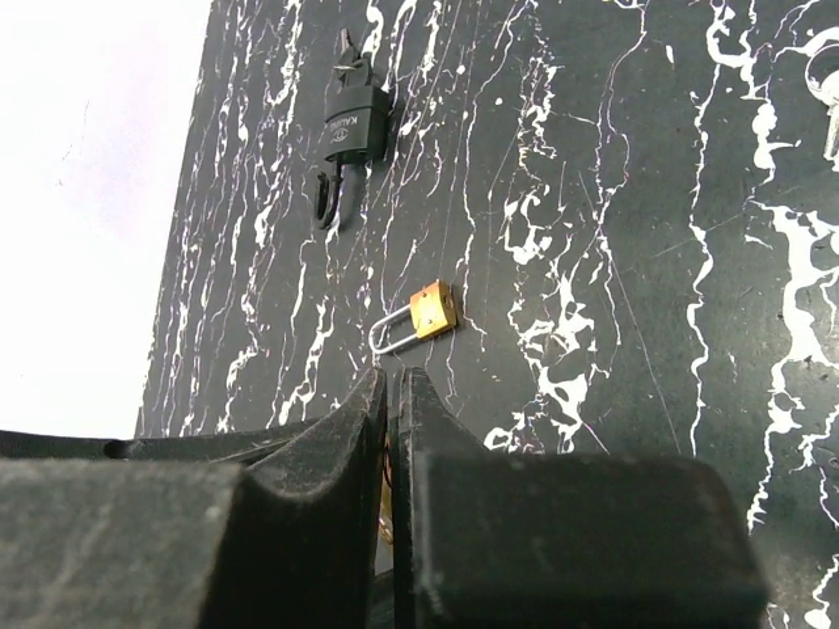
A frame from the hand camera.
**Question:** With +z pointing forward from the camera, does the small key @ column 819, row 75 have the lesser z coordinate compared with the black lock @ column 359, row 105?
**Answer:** yes

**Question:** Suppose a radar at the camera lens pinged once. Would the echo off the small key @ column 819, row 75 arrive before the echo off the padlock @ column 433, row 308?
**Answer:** yes

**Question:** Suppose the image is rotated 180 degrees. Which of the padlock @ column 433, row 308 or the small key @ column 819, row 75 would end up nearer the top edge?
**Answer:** the padlock

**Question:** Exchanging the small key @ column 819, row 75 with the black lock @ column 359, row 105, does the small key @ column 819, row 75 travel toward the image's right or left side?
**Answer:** left

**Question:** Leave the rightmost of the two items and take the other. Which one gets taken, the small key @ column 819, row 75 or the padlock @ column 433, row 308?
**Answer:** the padlock

